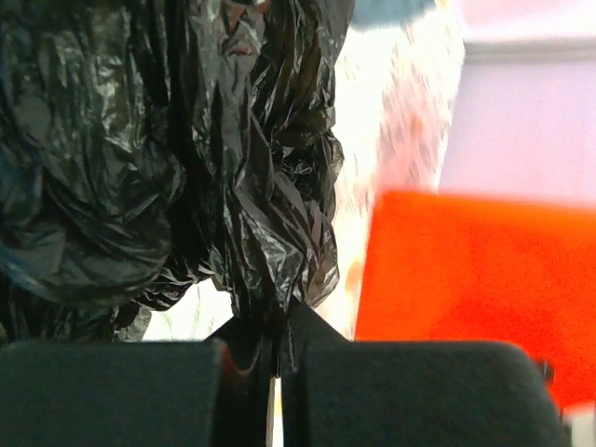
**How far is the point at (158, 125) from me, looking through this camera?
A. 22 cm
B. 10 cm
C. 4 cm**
B

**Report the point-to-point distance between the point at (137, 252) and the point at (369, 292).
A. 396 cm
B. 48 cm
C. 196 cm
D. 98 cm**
B

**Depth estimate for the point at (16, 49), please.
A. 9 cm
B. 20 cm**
A

